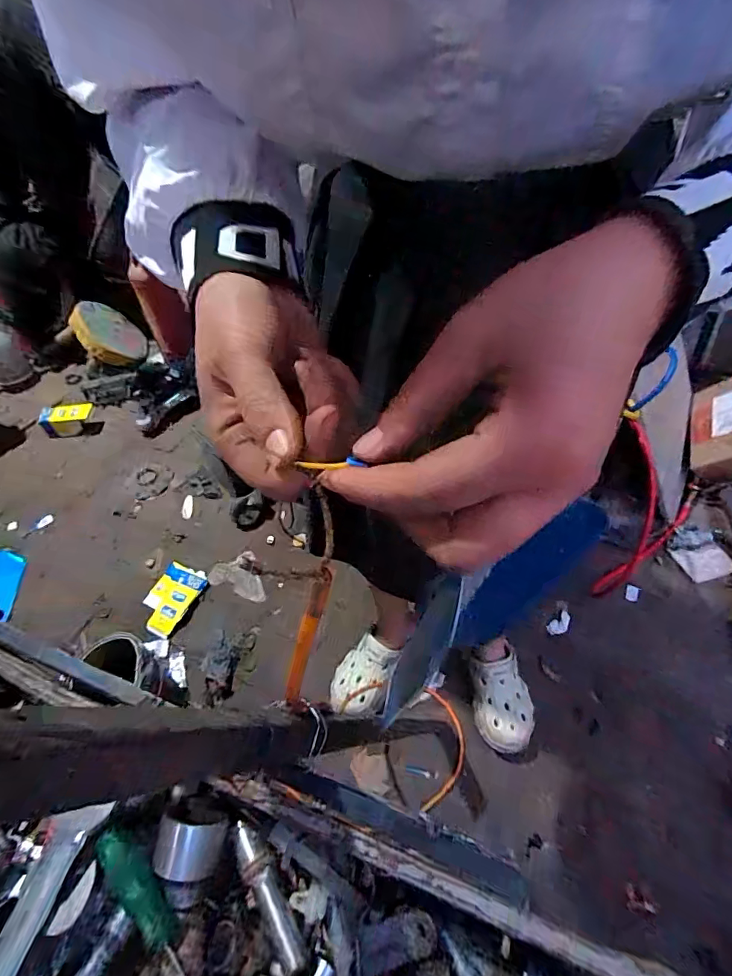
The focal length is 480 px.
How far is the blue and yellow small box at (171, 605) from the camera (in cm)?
118.9
